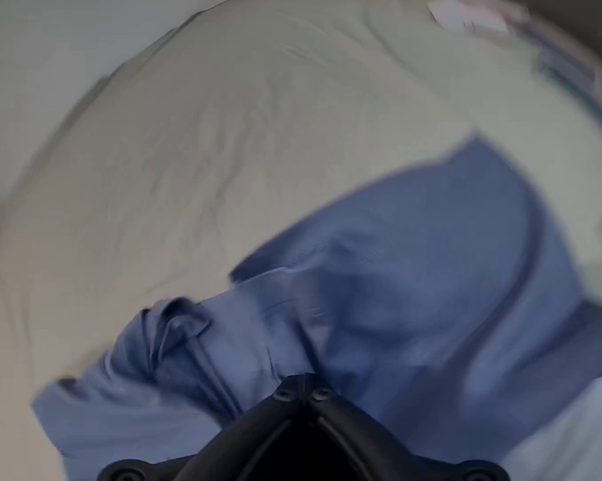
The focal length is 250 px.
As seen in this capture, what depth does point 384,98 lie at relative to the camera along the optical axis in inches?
10.23

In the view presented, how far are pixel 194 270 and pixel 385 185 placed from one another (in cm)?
16.8

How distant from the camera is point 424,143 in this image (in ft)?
0.722

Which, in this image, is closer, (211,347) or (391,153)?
(211,347)

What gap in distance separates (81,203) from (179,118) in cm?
18.1

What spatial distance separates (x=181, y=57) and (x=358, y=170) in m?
0.583

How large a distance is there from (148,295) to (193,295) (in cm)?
4.5

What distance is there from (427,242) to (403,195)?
0.045 meters

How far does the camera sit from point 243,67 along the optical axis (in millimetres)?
354

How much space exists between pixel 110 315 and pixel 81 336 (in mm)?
48

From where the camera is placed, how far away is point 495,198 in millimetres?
183

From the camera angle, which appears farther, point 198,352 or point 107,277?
point 107,277

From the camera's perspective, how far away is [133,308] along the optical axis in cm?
17.6

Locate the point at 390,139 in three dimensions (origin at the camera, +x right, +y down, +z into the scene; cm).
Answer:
(8.6, -10.0, 22.7)

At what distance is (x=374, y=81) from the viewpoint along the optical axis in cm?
28.0

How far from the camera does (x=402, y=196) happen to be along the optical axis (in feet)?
0.631

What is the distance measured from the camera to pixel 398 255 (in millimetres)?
166

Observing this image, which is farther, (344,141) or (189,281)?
(344,141)

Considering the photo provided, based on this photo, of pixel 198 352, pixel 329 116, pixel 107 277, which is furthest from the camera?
pixel 329 116

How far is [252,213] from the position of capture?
20.5 cm

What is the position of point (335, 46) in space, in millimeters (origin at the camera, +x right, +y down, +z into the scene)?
(58, -336, 353)

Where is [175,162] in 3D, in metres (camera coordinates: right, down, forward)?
(-0.140, -0.090, 0.255)

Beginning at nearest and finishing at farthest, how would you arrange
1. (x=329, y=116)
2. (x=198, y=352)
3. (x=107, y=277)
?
(x=198, y=352) → (x=107, y=277) → (x=329, y=116)
